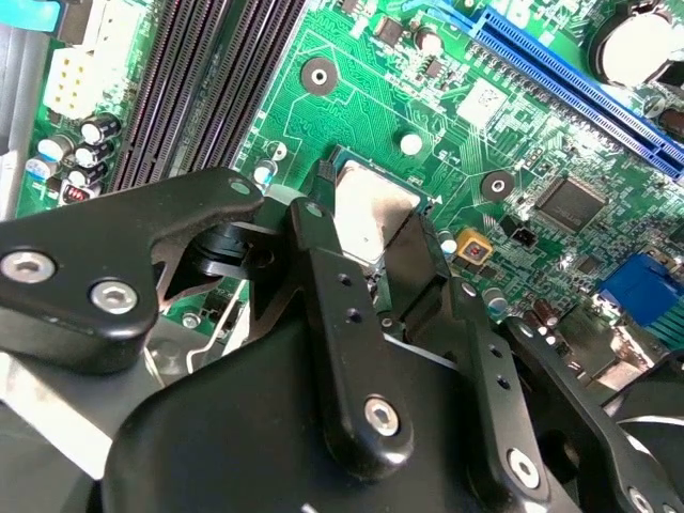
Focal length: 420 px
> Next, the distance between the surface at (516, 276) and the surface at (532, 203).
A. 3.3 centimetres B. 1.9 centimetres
A.
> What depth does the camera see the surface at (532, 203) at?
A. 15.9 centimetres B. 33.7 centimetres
A.
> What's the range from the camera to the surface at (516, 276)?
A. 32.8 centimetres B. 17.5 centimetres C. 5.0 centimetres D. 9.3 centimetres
B.
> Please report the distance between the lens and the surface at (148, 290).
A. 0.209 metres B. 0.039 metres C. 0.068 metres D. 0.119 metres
C.
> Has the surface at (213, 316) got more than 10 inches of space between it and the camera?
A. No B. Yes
A.
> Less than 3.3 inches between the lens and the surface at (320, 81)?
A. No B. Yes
A.
